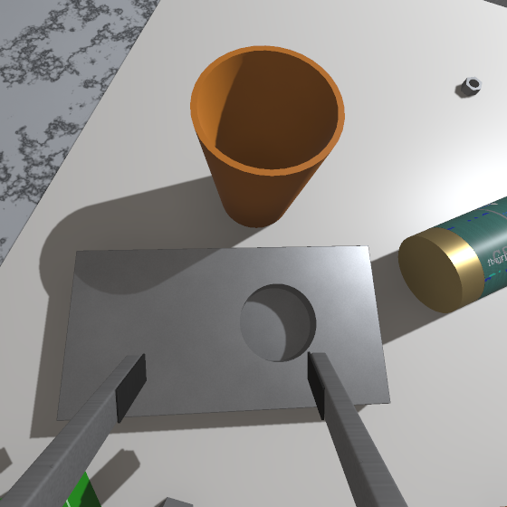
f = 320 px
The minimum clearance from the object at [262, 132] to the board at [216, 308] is 0.02 metres.
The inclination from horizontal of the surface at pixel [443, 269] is 90°.
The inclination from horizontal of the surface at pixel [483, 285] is 44°.
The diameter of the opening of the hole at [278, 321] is 0.05 metres.
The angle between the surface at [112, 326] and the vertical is 90°.
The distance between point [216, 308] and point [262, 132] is 0.11 metres.
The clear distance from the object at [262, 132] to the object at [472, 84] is 0.17 metres.
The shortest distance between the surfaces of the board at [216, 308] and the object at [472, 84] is 0.18 metres.
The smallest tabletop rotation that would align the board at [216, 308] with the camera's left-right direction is 2°.
